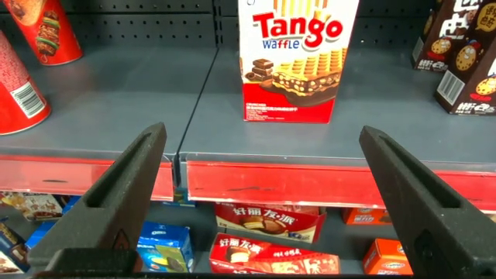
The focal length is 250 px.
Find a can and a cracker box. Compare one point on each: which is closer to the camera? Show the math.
Can: at (39, 15), depth: about 38.8 cm
Cracker box: at (295, 31), depth: about 22.9 cm
Depths: 22.9 < 38.8
Answer: cracker box
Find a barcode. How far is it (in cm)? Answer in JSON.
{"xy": [450, 87], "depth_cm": 29.9}
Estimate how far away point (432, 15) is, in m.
0.35
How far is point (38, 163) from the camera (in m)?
0.27
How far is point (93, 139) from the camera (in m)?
0.28
